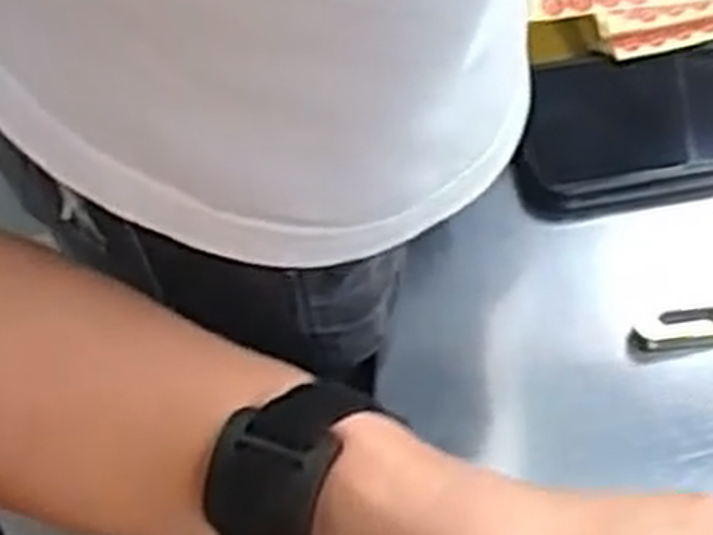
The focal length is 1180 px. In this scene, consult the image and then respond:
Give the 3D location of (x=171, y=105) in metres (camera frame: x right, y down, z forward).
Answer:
(-0.052, -0.045, 0.335)

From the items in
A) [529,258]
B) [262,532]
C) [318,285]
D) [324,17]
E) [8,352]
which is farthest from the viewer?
[529,258]

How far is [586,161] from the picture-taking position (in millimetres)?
535

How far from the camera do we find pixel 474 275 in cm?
66.2

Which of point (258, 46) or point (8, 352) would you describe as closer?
point (258, 46)

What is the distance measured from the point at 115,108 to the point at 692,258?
40.3 centimetres

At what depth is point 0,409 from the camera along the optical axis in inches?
13.39

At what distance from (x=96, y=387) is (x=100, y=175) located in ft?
0.224

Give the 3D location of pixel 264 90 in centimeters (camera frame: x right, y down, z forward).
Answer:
(-2.5, -4.7, 31.9)

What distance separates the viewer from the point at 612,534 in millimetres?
283

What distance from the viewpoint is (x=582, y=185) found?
52.4 centimetres

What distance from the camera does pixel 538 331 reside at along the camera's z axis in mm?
669

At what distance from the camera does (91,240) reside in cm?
43.3

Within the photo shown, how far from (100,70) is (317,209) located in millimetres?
74

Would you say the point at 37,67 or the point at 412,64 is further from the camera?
the point at 37,67

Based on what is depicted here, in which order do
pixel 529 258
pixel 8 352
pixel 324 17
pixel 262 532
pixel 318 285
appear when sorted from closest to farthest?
pixel 324 17
pixel 262 532
pixel 8 352
pixel 318 285
pixel 529 258

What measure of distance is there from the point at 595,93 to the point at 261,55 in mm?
291

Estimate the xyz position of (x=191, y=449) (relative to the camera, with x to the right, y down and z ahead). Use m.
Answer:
(-0.046, 0.051, 0.334)

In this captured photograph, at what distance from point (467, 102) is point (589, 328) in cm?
35.6

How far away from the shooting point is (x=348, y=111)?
0.322 m

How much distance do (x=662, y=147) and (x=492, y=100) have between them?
0.211 meters

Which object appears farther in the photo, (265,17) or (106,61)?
(106,61)

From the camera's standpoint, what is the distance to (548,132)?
55.0 cm
